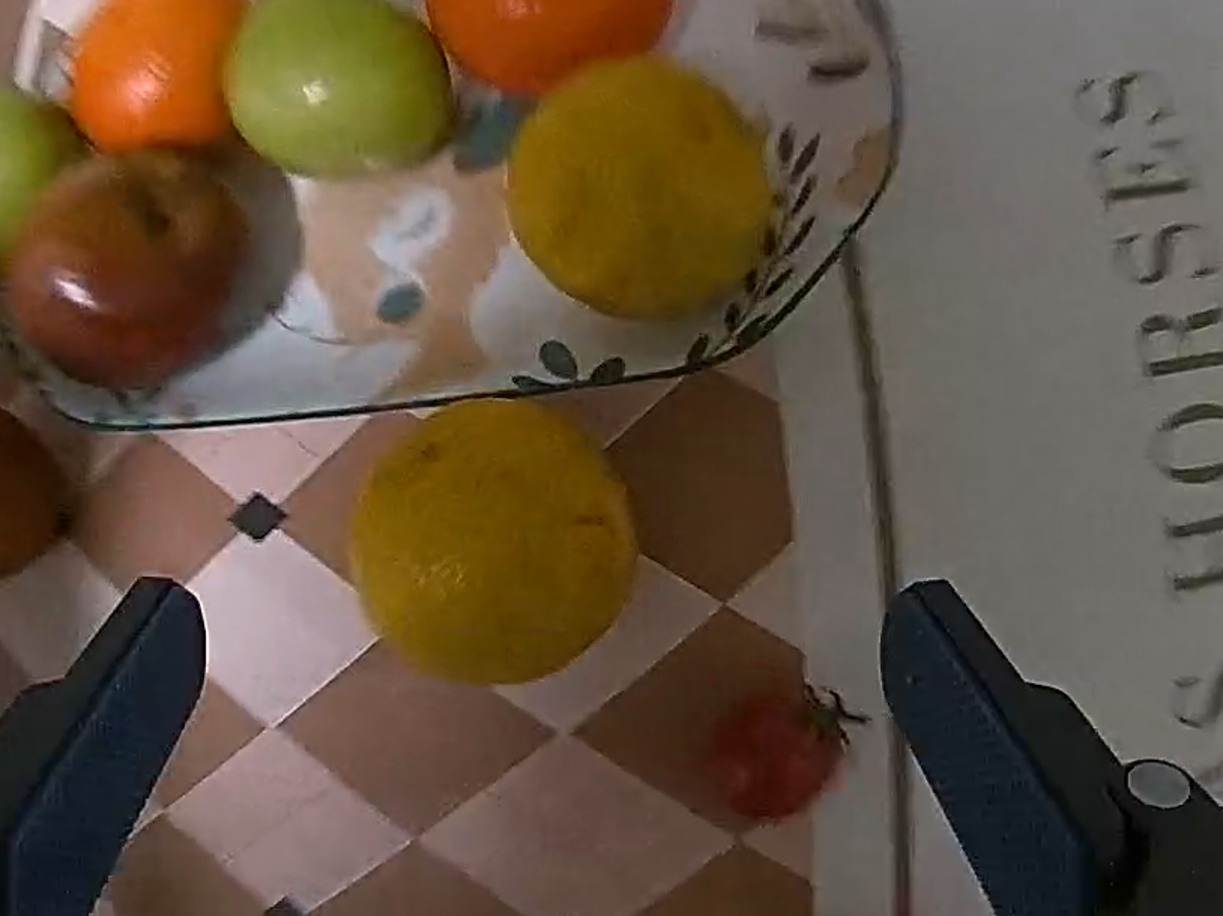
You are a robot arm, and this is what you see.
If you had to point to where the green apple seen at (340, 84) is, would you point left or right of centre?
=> left
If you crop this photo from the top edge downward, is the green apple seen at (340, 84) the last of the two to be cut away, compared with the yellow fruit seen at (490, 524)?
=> no
